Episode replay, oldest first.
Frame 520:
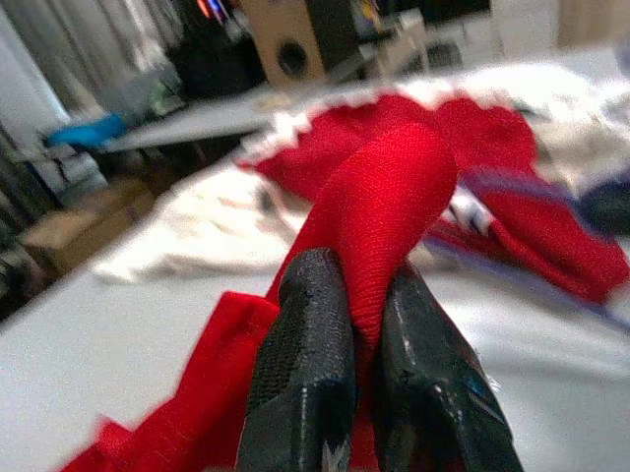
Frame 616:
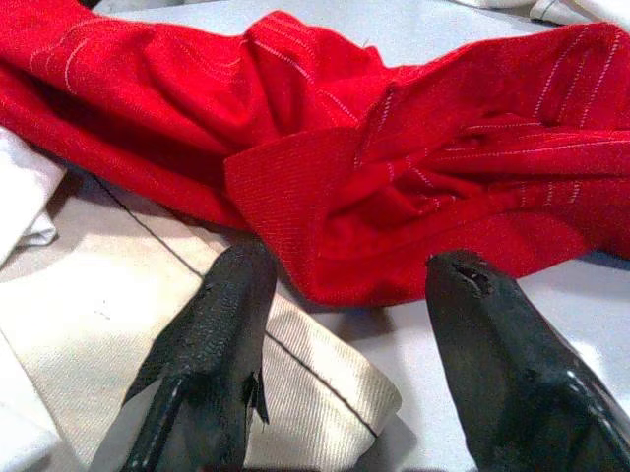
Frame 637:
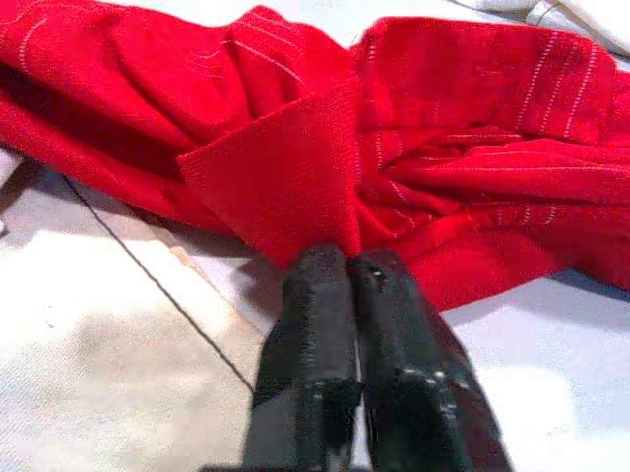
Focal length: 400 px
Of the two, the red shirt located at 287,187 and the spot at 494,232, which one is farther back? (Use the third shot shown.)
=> the spot at 494,232
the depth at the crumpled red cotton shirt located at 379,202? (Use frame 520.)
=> 76 millimetres
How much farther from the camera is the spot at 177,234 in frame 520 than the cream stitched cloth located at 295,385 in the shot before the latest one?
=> 412 millimetres
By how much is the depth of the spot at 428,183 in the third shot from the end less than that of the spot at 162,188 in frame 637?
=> 49 millimetres
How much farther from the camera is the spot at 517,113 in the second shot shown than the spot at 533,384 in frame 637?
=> 26 millimetres
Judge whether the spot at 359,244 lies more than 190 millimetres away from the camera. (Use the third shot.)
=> no
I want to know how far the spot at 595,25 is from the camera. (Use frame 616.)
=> 120 millimetres
